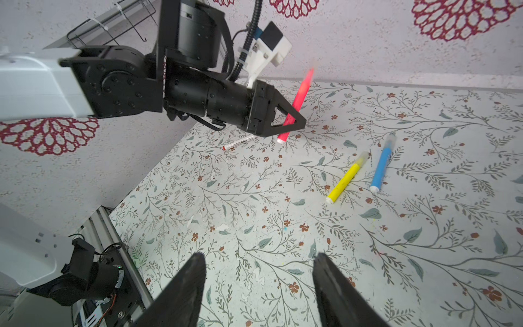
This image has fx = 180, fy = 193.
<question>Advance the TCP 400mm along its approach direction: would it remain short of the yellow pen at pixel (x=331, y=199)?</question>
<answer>nope</answer>
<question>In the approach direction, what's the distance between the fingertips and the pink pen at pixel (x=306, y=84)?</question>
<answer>Estimated 249mm.</answer>
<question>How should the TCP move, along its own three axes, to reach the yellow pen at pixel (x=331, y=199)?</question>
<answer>In the end effector's own frame, reaching the yellow pen at pixel (x=331, y=199) takes a move of 143mm to the right, 139mm down and 222mm forward.</answer>
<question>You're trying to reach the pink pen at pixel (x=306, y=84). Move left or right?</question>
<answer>Right, no doubt.</answer>
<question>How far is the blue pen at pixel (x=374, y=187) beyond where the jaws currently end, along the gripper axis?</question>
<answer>218mm.</answer>
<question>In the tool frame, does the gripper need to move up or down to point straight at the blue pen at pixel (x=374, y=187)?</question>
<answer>In gripper coordinates, pointing straight at the blue pen at pixel (x=374, y=187) requires the gripper to move down.</answer>
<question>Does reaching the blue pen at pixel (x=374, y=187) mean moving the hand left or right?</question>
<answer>Easy: right.</answer>
